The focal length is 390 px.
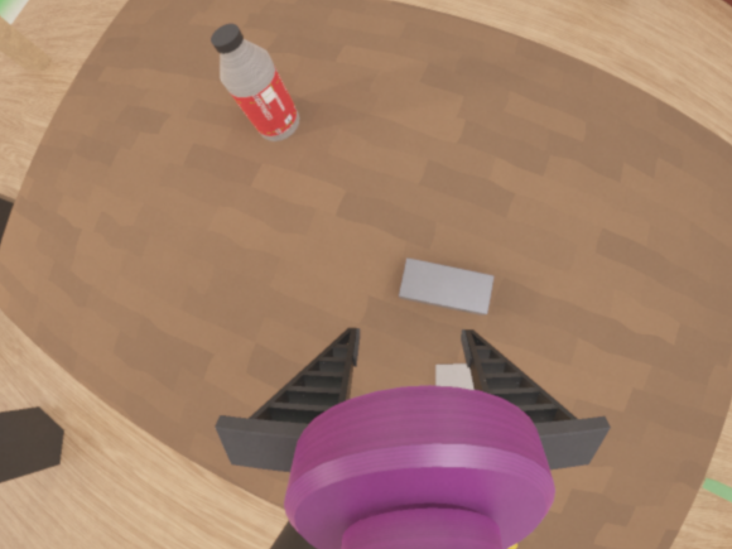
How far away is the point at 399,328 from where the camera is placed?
1.416ft

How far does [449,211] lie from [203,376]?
0.364m

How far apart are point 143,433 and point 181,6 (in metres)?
1.561

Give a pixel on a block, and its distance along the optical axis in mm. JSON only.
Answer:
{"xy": [446, 287], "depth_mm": 398}

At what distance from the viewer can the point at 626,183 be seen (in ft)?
1.393

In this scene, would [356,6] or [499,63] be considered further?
[356,6]

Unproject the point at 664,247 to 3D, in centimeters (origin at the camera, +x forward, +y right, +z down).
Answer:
(40.7, 39.5, -3.5)

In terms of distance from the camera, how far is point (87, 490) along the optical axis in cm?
136.9

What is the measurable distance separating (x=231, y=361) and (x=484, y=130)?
0.426 meters

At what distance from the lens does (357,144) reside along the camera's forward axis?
468 millimetres

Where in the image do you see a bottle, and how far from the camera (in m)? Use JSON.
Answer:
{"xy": [255, 83], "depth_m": 0.357}

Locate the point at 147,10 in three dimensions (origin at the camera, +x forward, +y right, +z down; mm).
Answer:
(563, -442, -523)

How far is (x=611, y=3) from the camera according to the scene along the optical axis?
143.8 cm

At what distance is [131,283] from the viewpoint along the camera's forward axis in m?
0.476

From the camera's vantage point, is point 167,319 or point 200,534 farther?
point 200,534

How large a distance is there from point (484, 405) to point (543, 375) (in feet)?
1.244

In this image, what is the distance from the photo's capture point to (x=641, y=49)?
138.5 centimetres

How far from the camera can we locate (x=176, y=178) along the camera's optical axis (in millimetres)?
490

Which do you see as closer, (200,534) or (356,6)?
(356,6)
